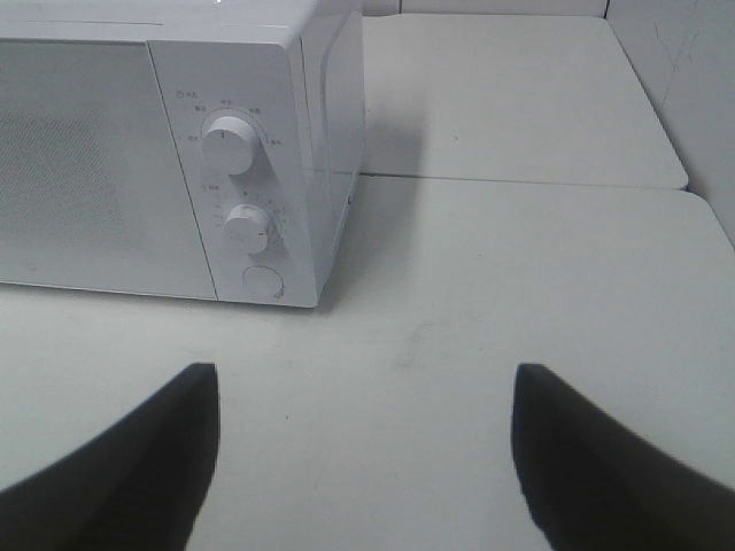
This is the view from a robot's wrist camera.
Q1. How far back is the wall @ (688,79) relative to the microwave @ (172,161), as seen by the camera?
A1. 299 millimeters.

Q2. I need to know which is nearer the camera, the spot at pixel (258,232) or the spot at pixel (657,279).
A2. The spot at pixel (258,232).

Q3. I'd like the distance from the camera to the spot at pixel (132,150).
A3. 422 millimeters.

